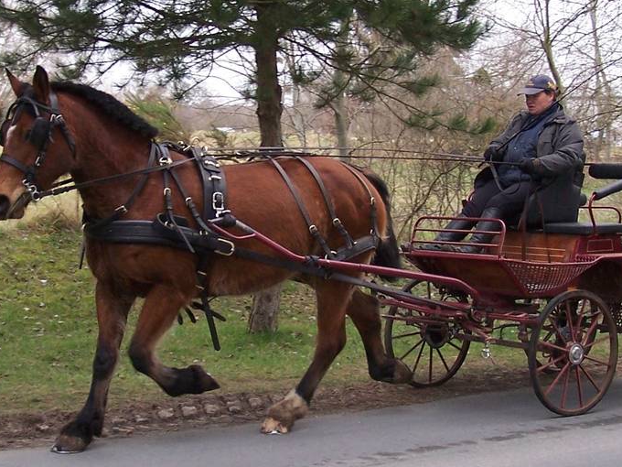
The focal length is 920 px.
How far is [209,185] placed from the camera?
6.21 metres

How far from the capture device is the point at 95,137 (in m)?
6.02

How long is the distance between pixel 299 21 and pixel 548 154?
87.7 inches

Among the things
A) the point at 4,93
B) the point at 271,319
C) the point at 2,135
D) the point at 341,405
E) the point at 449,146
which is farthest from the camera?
the point at 4,93

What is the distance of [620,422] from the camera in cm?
656

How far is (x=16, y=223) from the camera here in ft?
39.5

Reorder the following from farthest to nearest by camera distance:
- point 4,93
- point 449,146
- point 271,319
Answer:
point 4,93, point 449,146, point 271,319

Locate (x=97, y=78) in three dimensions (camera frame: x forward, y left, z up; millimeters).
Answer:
(8542, 1950, 1417)

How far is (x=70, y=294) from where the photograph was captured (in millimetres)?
10587

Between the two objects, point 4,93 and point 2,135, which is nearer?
point 2,135

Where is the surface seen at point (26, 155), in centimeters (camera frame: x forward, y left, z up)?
(567, 172, 47)

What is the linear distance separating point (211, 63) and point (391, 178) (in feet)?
15.7

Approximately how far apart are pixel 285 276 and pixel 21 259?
18.4ft

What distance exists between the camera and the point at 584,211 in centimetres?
1726

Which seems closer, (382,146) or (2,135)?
(2,135)

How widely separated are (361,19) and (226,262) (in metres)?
2.69

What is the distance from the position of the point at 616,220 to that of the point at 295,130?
19.5ft

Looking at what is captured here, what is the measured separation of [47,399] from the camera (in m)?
7.31

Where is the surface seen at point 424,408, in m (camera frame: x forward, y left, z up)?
(7.03, -0.88, -1.35)

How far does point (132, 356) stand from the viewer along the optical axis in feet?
19.2

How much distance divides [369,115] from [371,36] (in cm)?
419

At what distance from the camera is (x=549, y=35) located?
1533 centimetres
